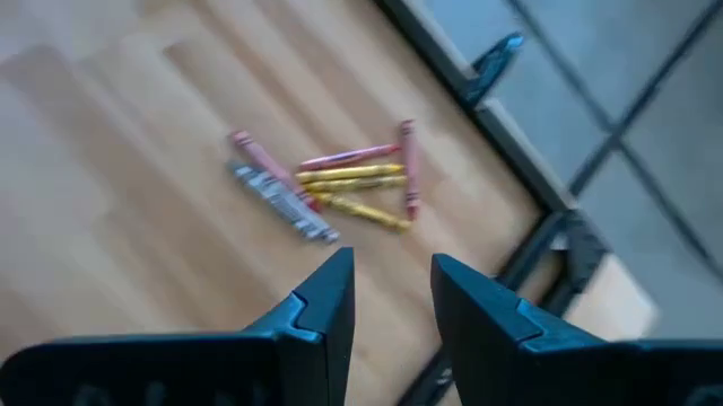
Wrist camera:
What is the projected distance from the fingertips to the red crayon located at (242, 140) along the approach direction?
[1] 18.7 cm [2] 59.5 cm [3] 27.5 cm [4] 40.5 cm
1

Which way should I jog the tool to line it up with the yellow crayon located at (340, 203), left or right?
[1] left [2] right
1

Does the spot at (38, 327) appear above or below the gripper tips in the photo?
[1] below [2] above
1

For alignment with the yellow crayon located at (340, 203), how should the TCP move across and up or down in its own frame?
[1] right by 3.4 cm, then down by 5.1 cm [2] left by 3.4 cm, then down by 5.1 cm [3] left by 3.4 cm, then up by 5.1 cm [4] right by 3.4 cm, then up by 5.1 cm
2

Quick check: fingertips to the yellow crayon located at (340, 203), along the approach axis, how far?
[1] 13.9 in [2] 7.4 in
2

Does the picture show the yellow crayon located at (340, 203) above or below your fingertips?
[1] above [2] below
1

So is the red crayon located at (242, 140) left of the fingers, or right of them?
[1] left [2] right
1

